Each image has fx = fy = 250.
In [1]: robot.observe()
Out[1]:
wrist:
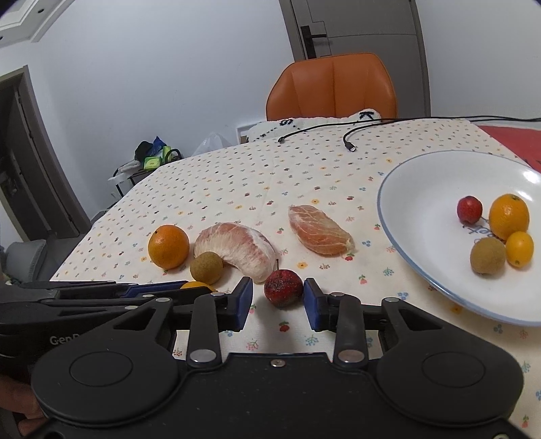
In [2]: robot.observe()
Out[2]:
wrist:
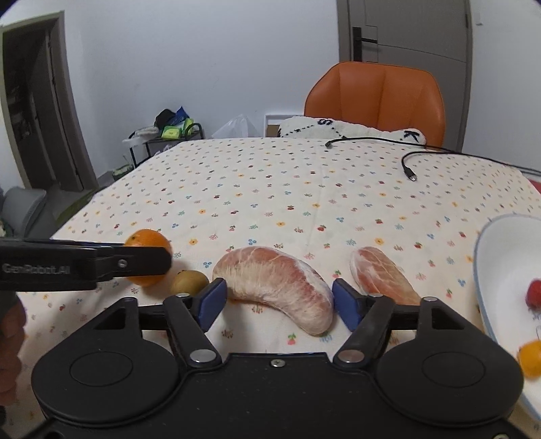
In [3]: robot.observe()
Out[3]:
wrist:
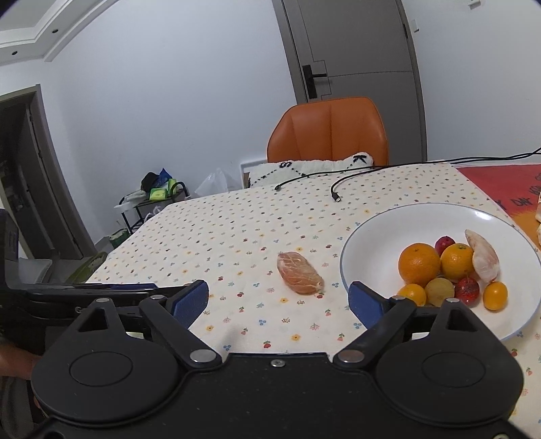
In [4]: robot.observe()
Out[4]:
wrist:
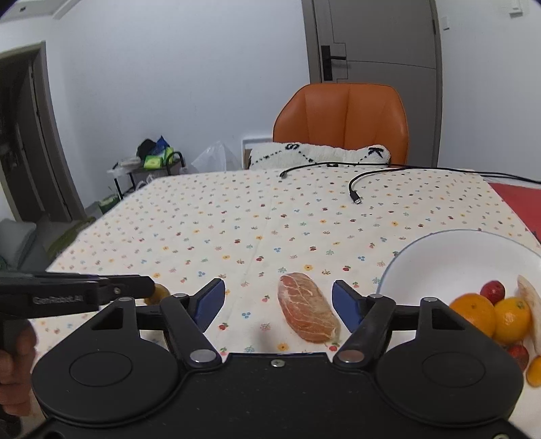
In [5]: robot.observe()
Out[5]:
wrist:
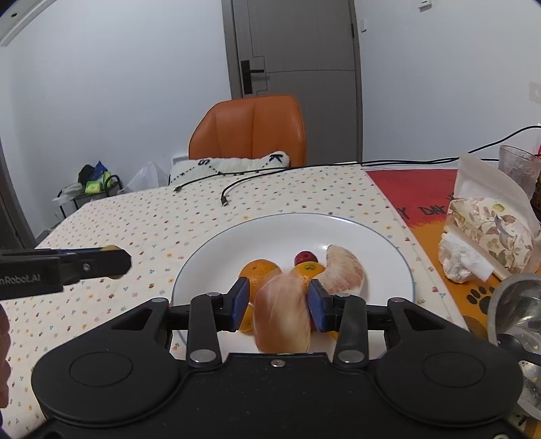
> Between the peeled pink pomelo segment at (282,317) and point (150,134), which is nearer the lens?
The peeled pink pomelo segment at (282,317).
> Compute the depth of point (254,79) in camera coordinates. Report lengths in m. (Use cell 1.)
1.465 meters.
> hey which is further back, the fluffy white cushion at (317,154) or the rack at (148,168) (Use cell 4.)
The rack.
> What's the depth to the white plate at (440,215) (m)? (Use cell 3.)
0.256 meters.
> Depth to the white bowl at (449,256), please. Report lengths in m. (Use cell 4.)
0.187 meters.
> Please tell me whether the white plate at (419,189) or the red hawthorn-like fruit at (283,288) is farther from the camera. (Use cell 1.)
The white plate.
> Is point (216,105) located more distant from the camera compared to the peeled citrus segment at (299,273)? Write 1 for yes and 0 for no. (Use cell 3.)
1
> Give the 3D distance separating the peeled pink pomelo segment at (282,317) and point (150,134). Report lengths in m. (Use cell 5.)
1.861 meters.
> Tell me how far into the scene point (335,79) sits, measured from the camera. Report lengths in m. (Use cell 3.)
1.428 meters.
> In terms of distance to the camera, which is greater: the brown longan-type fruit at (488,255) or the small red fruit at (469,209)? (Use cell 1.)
The small red fruit.
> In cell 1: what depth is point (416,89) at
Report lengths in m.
1.329 meters.
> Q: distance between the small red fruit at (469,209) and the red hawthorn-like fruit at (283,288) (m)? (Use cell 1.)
0.158 meters.
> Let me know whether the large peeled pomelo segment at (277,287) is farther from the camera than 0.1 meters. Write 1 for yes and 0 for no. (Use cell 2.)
1
